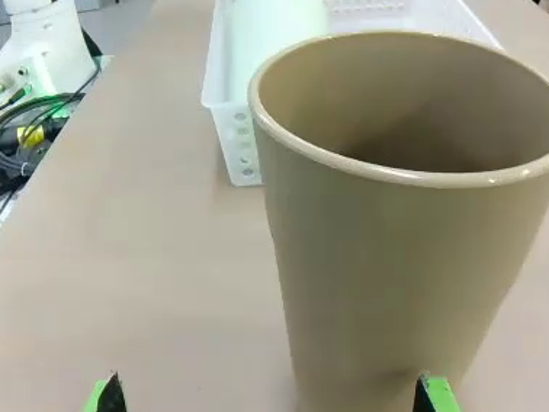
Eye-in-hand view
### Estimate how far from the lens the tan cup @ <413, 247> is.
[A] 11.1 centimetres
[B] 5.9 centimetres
[A] 11.1 centimetres

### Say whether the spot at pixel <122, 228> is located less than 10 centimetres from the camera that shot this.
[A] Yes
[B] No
[B] No

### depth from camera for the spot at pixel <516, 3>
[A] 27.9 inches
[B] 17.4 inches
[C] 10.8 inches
[A] 27.9 inches

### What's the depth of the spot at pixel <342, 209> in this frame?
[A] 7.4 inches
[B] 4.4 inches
[B] 4.4 inches

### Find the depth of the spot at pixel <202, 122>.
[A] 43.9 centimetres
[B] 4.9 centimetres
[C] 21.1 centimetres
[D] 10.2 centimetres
[A] 43.9 centimetres

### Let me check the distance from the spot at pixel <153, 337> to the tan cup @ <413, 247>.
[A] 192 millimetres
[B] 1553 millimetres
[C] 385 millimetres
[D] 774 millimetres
[A] 192 millimetres

